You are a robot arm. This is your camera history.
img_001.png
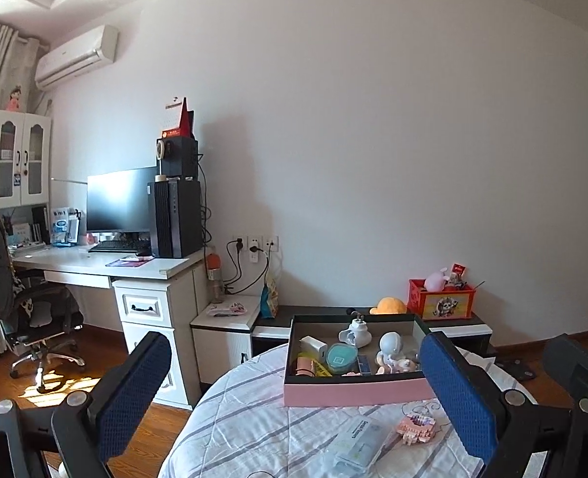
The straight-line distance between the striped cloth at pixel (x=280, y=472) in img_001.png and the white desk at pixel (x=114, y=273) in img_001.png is 119.3 centimetres.
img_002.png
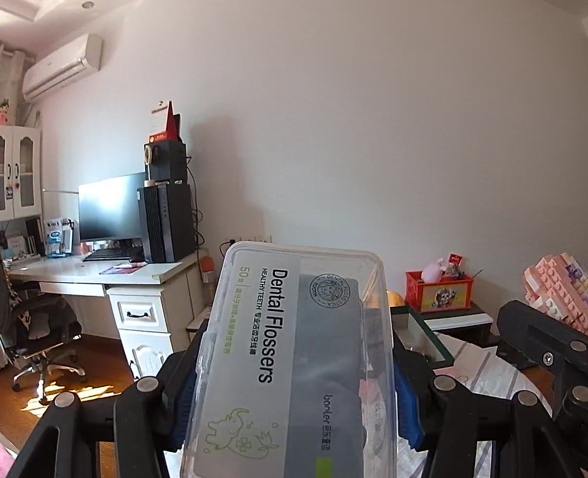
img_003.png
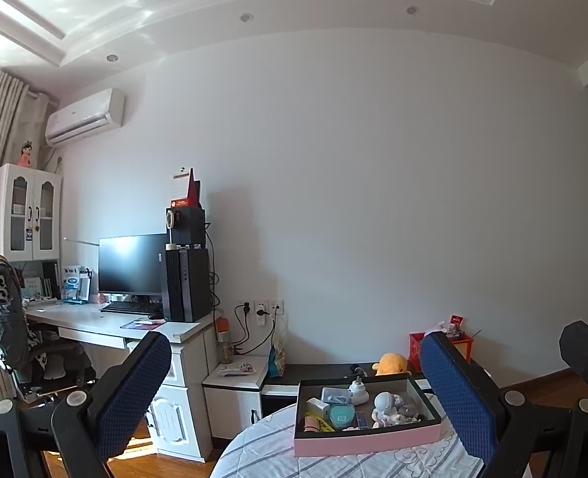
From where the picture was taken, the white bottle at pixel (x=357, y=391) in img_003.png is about 62.8 centimetres away.
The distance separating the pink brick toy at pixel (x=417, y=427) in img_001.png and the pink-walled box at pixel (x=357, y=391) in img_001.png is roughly 11.4 centimetres.
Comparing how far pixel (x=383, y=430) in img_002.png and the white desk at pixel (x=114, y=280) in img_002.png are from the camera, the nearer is pixel (x=383, y=430) in img_002.png.
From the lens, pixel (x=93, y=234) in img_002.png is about 153.4 centimetres away.
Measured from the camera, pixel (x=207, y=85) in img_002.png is 153.4 centimetres away.
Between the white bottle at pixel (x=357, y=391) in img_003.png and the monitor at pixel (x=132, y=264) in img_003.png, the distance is 153.1 centimetres.
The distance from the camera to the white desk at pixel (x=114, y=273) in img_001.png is 116.9 centimetres.
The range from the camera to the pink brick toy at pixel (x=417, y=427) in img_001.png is 32.2 centimetres.
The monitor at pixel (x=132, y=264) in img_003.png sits 163.9 centimetres from the camera.
